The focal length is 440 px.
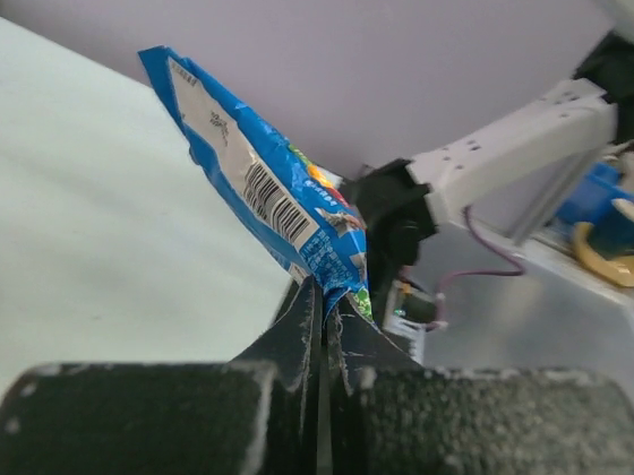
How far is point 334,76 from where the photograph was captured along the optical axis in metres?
0.721

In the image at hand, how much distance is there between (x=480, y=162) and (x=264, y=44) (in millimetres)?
452

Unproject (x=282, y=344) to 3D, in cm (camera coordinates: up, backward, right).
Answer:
(-2.2, -9.1, -0.7)

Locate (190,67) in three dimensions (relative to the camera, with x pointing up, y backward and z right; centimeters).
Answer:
(5.9, -15.3, -4.4)

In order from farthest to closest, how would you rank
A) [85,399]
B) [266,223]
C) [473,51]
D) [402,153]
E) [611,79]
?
[402,153] > [473,51] > [611,79] > [266,223] > [85,399]

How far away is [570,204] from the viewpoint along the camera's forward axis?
3.004 feet

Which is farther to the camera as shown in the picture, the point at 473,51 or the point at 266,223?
the point at 473,51

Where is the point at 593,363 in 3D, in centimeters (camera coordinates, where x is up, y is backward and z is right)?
(-17.4, -59.2, 38.1)

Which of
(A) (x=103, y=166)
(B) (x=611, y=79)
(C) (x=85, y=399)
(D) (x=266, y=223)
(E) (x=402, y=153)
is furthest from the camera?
(E) (x=402, y=153)

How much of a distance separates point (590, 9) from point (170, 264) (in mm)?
650

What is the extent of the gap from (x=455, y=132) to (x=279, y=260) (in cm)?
65.6

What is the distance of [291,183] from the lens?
134 mm

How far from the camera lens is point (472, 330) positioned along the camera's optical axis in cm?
55.0

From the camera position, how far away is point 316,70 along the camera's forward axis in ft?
2.374

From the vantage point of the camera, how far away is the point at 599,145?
0.428 metres

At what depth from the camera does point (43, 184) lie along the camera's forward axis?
0.477 meters

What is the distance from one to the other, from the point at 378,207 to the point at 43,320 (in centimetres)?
31.1

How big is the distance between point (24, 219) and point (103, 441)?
0.481 m

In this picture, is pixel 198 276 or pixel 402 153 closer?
pixel 198 276

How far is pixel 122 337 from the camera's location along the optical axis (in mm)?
374

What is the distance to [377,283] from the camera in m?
0.489

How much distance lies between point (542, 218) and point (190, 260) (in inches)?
23.29
